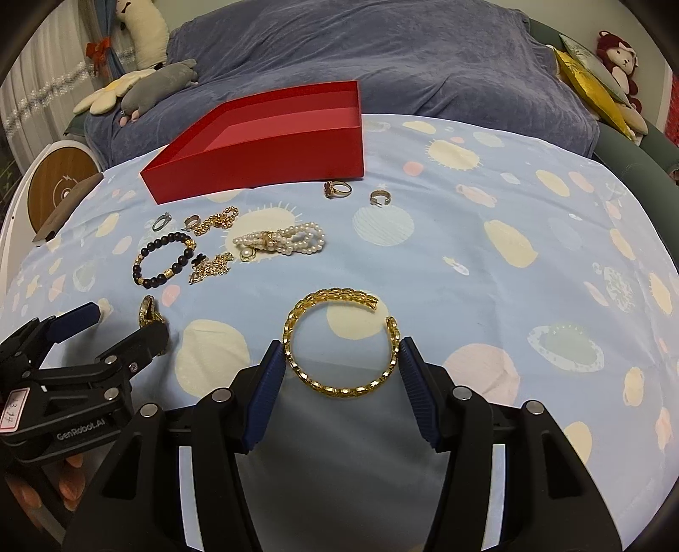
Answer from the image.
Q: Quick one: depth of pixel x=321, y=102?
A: About 358 mm.
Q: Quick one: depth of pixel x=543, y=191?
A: About 214 mm.
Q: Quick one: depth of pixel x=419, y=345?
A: About 133 mm.
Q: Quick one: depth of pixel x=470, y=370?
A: About 120 mm.
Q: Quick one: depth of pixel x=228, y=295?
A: About 162 mm.
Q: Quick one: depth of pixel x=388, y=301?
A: About 152 mm.
